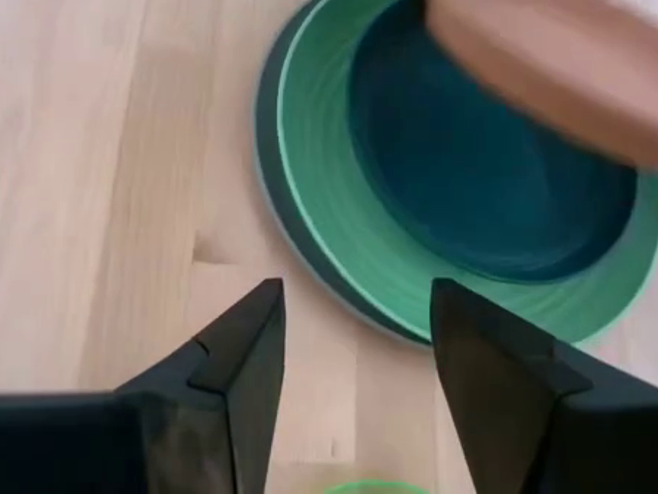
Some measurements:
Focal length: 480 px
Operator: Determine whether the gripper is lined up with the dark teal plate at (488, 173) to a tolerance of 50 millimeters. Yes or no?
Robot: no
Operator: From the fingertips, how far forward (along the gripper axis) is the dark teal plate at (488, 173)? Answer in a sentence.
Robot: The forward distance from the fingertips along the approach axis to the dark teal plate at (488, 173) is 194 millimeters.
